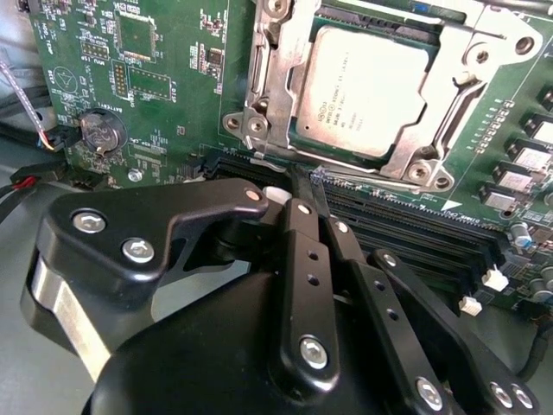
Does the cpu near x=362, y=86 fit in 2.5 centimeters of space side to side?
Nope
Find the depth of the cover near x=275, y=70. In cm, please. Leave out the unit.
12.8
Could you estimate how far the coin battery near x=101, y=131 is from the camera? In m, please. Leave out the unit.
0.166
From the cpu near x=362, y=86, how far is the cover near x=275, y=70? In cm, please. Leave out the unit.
3.3
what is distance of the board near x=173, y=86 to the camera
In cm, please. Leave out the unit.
14.9
